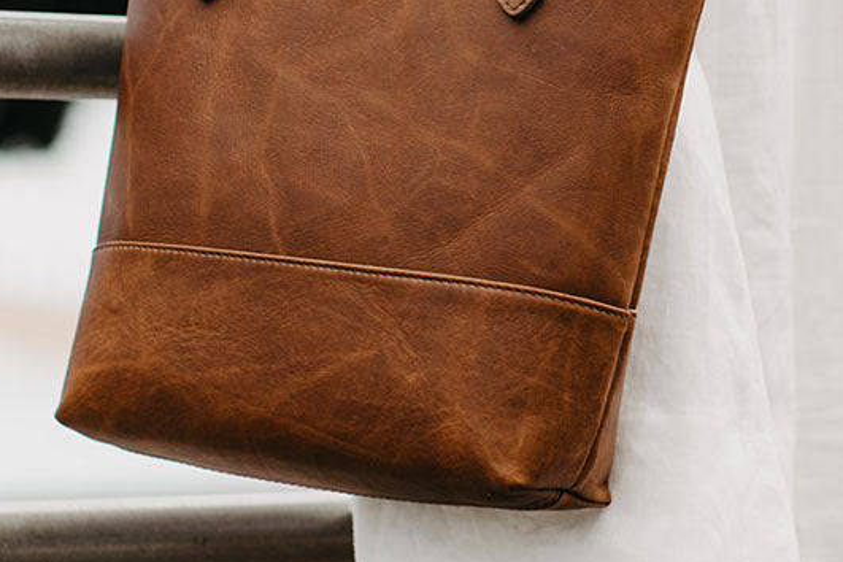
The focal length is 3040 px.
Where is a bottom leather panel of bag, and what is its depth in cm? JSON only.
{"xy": [350, 375], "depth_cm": 168.3}
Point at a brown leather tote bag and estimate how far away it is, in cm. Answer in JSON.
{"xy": [399, 119], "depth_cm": 170.7}
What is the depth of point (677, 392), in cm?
178.6
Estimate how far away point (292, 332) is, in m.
1.701
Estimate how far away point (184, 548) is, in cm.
205.0
